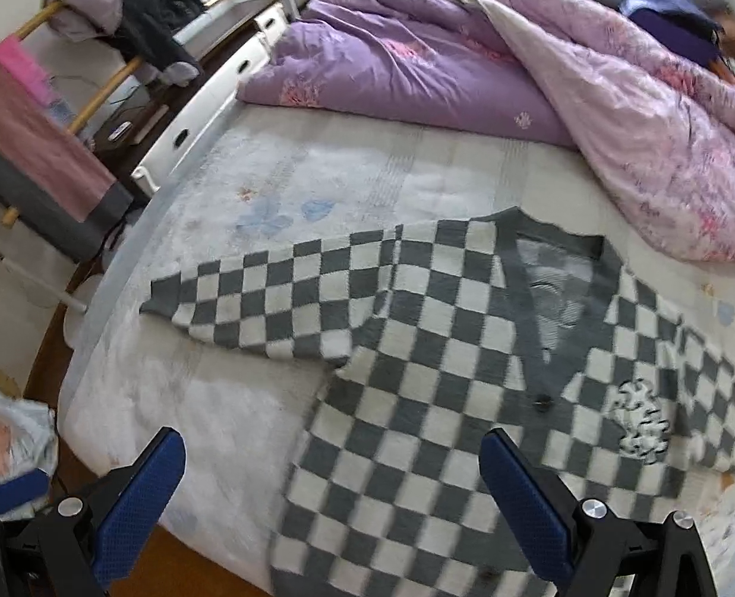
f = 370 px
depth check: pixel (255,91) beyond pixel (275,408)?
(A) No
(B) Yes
B
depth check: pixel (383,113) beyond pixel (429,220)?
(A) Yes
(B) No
A
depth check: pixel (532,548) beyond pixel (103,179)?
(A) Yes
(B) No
B
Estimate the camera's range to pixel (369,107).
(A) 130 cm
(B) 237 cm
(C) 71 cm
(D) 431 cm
C
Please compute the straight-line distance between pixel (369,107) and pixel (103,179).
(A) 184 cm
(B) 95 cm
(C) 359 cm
B
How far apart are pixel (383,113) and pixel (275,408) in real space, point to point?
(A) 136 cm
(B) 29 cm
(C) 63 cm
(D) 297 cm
C
